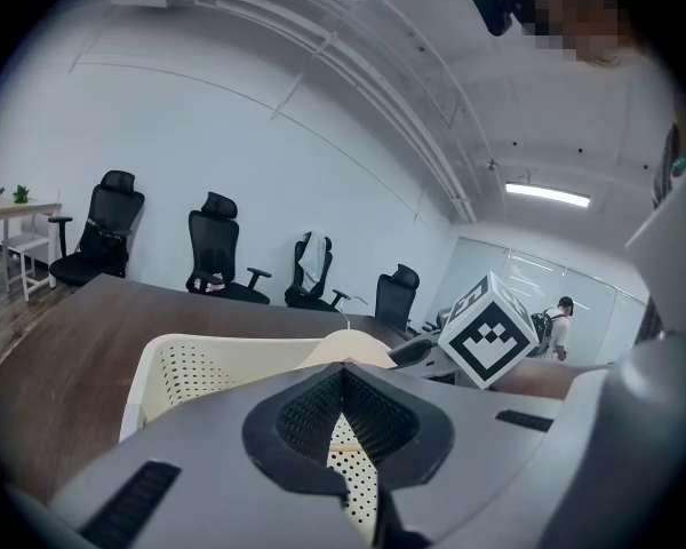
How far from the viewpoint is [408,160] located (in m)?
2.391

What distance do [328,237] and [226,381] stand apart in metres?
1.931

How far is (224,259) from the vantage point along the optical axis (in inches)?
53.43

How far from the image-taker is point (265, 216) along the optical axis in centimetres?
160.2

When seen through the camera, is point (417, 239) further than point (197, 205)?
Yes

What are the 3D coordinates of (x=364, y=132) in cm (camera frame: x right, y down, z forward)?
(27.9, -183.0, 186.0)

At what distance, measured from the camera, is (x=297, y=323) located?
1.943 feet

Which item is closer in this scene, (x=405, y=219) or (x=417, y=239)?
(x=405, y=219)

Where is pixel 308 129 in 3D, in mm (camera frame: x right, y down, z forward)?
(-364, -1556, 1527)

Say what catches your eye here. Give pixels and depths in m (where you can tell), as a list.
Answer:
- hanger [345, 349]
- container [190, 360]: 0.149 m

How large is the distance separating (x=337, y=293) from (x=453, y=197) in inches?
102.82

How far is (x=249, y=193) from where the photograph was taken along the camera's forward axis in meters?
1.458

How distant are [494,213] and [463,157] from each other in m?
1.402

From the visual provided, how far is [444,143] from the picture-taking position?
238.0 centimetres

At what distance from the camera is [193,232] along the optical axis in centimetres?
103.0

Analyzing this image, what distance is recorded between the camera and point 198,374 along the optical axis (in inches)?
6.20

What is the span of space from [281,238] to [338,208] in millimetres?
763

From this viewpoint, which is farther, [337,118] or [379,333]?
[337,118]
